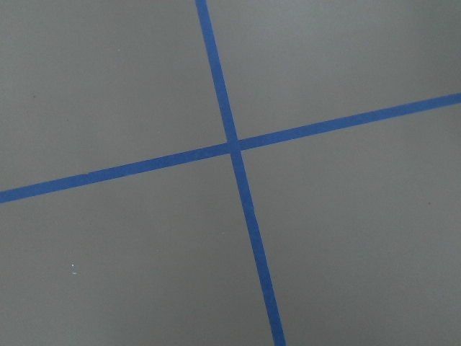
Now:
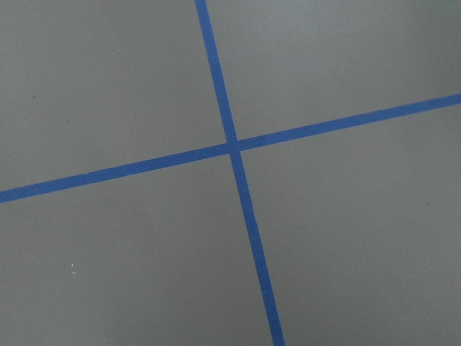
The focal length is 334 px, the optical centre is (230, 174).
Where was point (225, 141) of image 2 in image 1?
[225, 141]
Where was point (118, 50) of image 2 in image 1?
[118, 49]
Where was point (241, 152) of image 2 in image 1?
[242, 152]
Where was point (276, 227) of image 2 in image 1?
[276, 227]
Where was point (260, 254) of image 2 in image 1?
[261, 254]
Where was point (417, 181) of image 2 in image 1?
[418, 180]
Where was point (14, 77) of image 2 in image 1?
[14, 77]
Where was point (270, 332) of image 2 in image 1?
[271, 332]
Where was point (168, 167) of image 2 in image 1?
[169, 167]
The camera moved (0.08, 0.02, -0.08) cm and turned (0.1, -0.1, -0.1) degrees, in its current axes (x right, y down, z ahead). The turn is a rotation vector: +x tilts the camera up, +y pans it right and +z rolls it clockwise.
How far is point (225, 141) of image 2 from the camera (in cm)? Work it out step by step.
Same point in image 1: (225, 141)
Lens distortion: small
Without the rotation = (225, 141) rotated by (-0.1, 0.1, 0.1) degrees = (226, 142)
Disparity in x = 226 - 225 = 1 px, too small to triangulate
Depth: about 30.7 cm
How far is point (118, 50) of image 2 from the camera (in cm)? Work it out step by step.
Same point in image 1: (118, 49)
Lens distortion: small
Without the rotation = (118, 49) rotated by (-0.1, 0.1, 0.1) degrees = (119, 50)
Disparity in x = 119 - 118 = 1 px, too small to triangulate
Depth: about 30.6 cm
